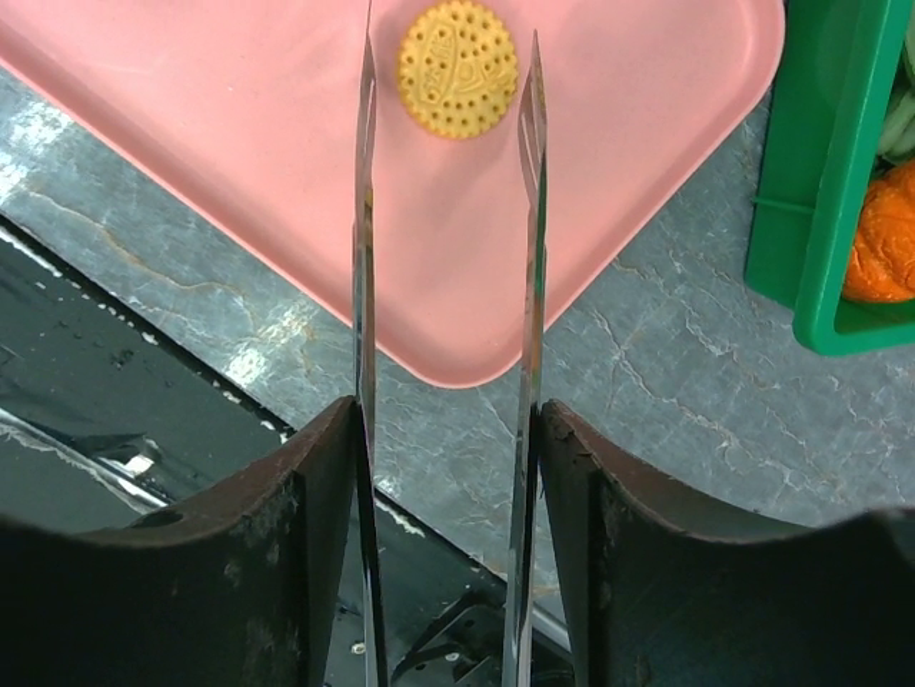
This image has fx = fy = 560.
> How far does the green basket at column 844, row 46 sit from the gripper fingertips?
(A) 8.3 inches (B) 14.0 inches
A
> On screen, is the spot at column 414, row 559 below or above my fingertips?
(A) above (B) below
B
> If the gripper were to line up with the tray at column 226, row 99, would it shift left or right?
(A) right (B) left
B
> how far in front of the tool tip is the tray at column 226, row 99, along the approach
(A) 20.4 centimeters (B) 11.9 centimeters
B
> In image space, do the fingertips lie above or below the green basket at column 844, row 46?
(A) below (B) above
A
